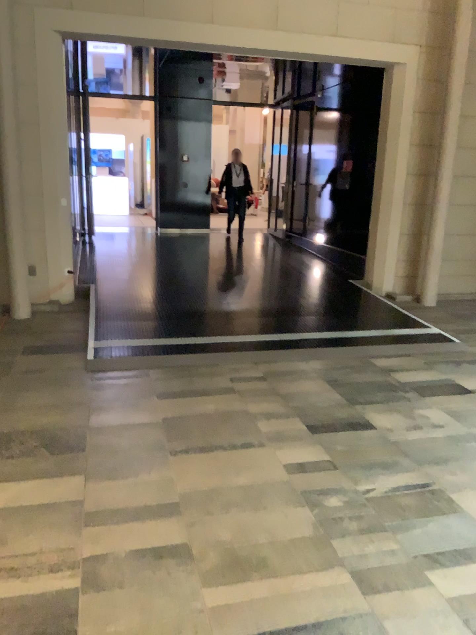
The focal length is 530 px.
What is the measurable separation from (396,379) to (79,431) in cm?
250

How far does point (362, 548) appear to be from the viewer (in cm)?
231

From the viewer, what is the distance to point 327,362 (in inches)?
184

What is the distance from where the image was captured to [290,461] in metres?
3.00

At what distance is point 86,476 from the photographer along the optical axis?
2.77 metres

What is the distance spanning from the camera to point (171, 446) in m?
3.12

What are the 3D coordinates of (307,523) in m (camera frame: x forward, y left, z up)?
(2.46, -0.32, -0.96)

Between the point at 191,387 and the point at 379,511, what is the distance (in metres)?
1.84

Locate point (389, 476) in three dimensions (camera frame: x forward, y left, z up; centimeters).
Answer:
(288, -81, -87)

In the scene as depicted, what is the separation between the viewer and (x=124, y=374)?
4215 millimetres

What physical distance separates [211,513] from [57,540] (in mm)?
689

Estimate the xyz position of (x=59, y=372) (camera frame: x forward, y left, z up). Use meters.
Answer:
(4.21, 1.42, -0.45)

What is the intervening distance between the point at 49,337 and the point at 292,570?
140 inches

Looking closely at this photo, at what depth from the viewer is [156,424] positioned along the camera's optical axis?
339cm

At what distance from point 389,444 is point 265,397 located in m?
0.99

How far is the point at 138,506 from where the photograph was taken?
2547 millimetres

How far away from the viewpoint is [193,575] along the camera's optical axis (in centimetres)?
212

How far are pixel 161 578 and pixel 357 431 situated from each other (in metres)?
1.69
